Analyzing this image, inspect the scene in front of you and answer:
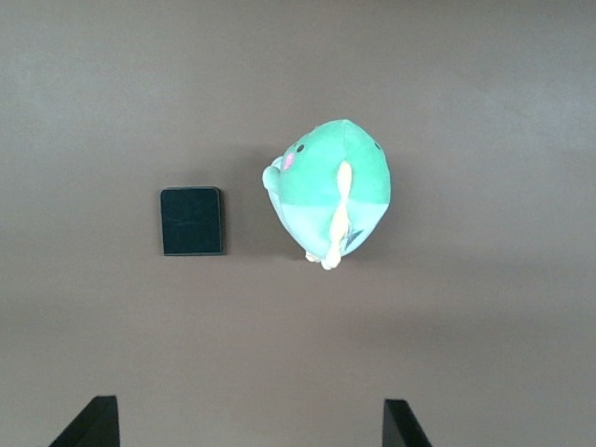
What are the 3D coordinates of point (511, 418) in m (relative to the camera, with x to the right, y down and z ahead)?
(0.296, 0.271, 0.616)

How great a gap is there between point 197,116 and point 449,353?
44.6 cm

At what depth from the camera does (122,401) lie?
0.586 meters

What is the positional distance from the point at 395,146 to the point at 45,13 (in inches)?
17.16

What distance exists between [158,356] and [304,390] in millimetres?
199

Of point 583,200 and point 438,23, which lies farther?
point 583,200

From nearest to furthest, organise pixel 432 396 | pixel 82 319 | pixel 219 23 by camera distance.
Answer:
pixel 219 23, pixel 82 319, pixel 432 396

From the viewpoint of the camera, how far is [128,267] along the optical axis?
1.845 ft

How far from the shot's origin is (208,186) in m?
0.550

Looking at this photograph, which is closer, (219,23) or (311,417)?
(219,23)

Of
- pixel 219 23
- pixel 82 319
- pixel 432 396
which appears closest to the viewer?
pixel 219 23

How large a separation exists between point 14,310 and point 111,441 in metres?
0.515

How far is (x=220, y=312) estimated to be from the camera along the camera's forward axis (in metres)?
0.576

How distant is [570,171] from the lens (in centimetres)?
57.4

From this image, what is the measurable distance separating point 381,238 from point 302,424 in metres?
0.277

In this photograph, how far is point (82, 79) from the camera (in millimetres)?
529

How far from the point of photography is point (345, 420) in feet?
1.986

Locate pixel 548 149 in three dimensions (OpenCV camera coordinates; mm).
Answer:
(311, -91, 569)

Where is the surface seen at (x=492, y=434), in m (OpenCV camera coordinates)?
(0.272, 0.295, 0.618)

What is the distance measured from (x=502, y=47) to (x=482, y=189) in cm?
16.9

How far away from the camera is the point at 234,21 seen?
53.0 cm

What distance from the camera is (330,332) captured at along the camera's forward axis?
0.587 metres
